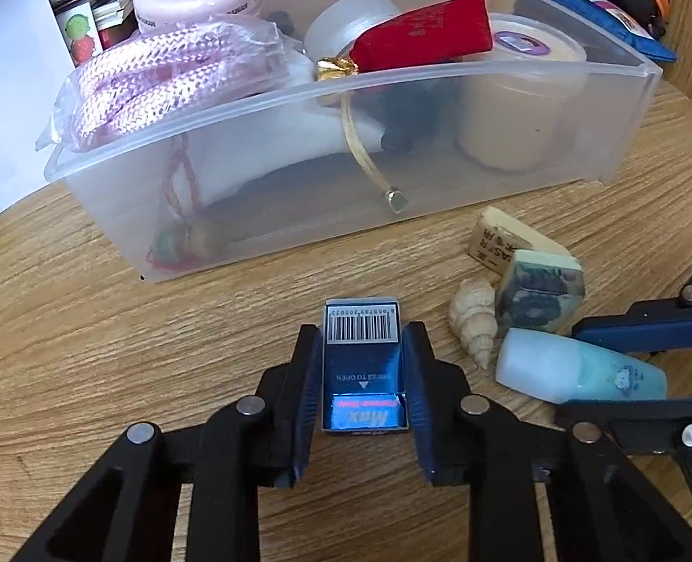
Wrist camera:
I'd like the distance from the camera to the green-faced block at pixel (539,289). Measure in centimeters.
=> 10.6 cm.
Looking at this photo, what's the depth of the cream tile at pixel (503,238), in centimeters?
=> 13.0 cm.
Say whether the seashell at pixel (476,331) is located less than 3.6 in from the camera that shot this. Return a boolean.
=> False
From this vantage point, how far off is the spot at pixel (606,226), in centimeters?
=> 15.5 cm.
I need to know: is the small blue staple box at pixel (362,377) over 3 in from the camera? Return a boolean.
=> True
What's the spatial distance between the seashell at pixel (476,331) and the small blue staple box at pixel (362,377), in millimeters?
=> 40 mm.
